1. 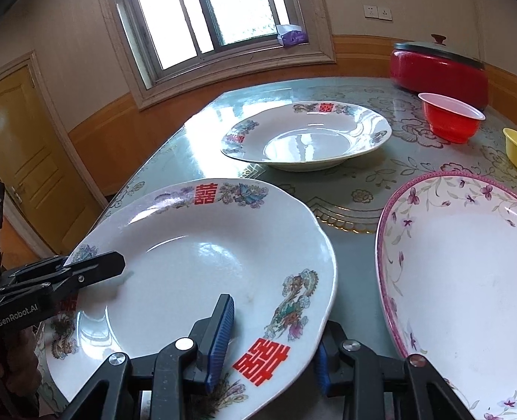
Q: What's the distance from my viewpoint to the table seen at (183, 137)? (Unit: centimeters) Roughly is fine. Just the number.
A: 48
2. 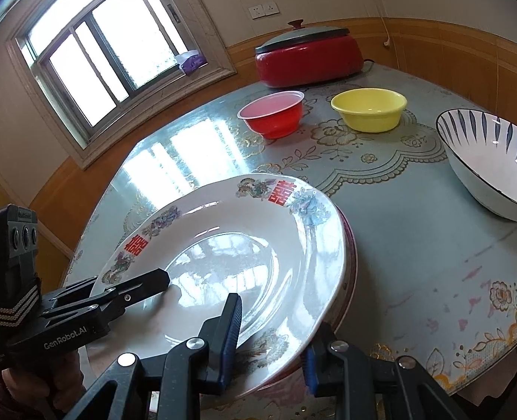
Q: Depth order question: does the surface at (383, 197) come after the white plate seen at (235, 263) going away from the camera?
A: yes
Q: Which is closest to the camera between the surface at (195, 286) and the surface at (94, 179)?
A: surface at (195, 286)
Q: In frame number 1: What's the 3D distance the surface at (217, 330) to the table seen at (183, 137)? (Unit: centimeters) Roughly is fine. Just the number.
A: 47
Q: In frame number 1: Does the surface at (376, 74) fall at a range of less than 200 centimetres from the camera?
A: yes
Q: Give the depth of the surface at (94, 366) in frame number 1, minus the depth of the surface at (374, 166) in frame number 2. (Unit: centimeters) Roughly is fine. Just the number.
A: -15
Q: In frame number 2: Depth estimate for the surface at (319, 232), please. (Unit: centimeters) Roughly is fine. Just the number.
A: 13
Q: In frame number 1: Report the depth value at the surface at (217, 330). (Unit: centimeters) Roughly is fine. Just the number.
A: 9
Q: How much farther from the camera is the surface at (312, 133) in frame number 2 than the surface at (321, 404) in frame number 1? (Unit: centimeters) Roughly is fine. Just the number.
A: 27
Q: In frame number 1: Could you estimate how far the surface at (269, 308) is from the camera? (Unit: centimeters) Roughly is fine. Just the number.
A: 12
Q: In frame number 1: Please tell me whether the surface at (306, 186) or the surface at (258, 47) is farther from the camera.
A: surface at (258, 47)
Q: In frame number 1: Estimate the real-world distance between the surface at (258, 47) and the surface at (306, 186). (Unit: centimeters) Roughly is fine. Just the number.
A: 140
